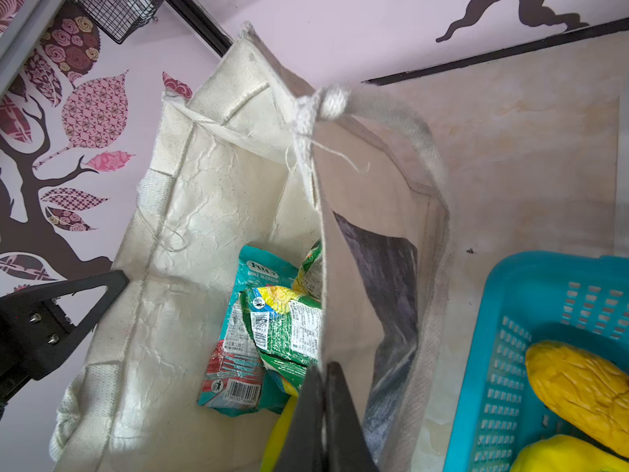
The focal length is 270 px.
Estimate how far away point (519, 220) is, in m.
0.311
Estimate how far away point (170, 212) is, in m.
0.270
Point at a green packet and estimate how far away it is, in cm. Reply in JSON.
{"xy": [284, 325], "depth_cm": 25.0}
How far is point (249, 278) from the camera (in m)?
0.290
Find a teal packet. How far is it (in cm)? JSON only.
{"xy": [238, 349], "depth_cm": 28.3}
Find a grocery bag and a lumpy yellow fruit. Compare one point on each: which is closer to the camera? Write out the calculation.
Grocery bag: at (208, 197), depth ≈ 28.2 cm
Lumpy yellow fruit: at (597, 399), depth ≈ 19.5 cm
Compare the depths: 19.5 < 28.2
Closer to the camera: lumpy yellow fruit
